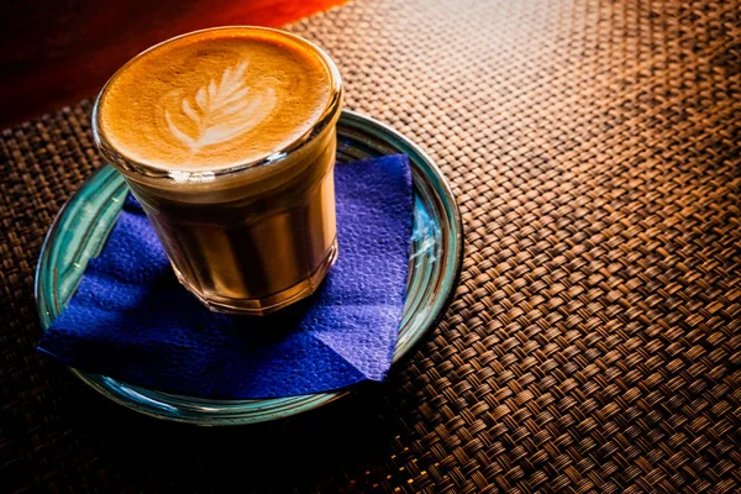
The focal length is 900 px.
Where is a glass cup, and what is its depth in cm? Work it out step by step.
Position in the image: (243, 213)
Edge pixels: (145, 210), (332, 210)
Size in the image = 332 - 145 = 187 px
Real size ~ 6.5 cm
Distance = focal length * real size / size in the image = 900 * 6.5 / 187 = 31.3 cm
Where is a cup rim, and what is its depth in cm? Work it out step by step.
Position in the image: (230, 171)
Edge pixels: (101, 151), (341, 87)
Size in the image = sqrt((341 - 101)**2 + (151 - 87)**2) = 248 px
Real size ~ 7.9 cm
Distance = focal length * real size / size in the image = 900 * 7.9 / 248 = 28.7 cm
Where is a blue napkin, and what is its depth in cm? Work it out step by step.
Position in the image: (250, 348)
Edge pixels: (42, 348), (405, 271)
Size in the image = sqrt((405 - 42)**2 + (348 - 271)**2) = 371 px
Real size ~ 13.1 cm
Distance = focal length * real size / size in the image = 900 * 13.1 / 371 = 31.8 cm
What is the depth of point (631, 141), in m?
0.38
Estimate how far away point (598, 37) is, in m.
0.43
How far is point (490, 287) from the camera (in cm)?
32.9
